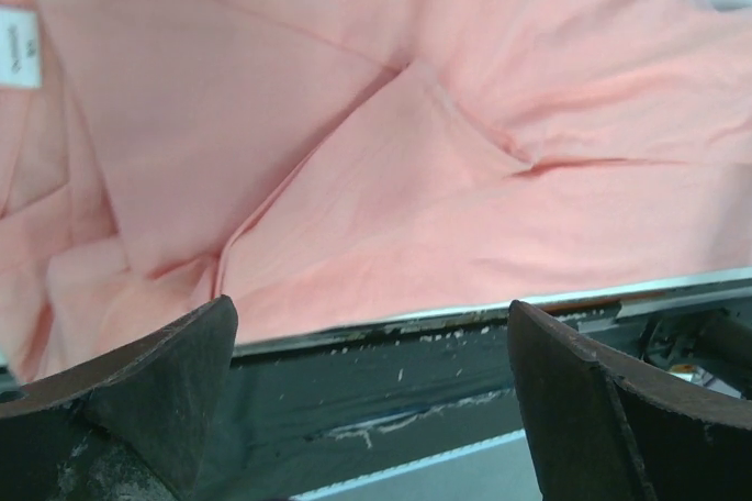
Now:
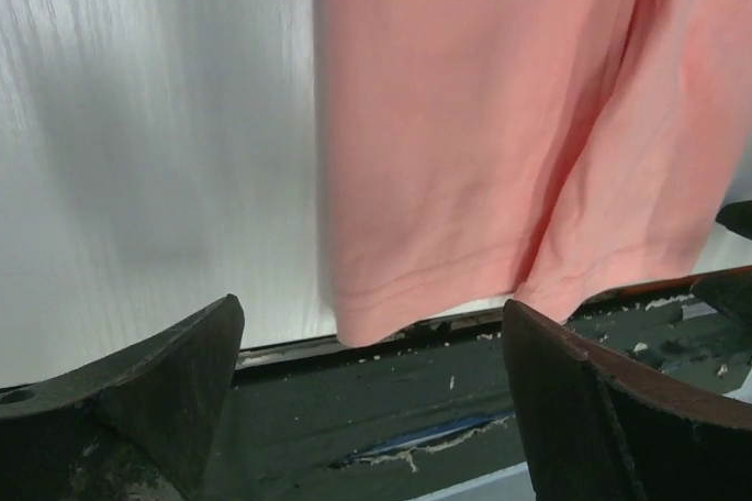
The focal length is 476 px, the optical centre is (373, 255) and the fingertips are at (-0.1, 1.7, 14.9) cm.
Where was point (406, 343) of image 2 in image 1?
[366, 341]
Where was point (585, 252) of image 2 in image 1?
[499, 289]
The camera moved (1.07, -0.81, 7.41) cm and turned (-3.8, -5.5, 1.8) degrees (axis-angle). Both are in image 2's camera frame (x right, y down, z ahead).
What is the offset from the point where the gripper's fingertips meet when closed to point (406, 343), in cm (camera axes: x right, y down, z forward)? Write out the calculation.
Same point in image 1: (366, 341)
Lens distortion: small
With the camera's turn undone = (366, 341) rotated by (3.8, 5.5, -1.8) degrees = (414, 308)
Disparity in y = 308 − 343 = -35 px
Pixels from centre = 308 − 255 = 53 px
Depth = (focal length × move down − pixels from centre × move ahead) / disparity = (476 × (-0.81) − 53 × 7.41) / (-35) = (-385.56 − 392.73) / (-35) = -778.29 / (-35) = 22.2 cm
Right of the camera = (x − centre x) × depth / focal length = (406 − 373) × 22.2 / 476 = 1.5 cm
Down from the camera = (y − centre y) × depth / focal length = (343 − 255) × 22.2 / 476 = 4.1 cm
Offset = (right, down, depth) − fingertips = (1.5, 4.1, 22.2) − (-0.1, 1.7, 14.9) = (1.6, 2.4, 7.3) cm
Between the fingers? no
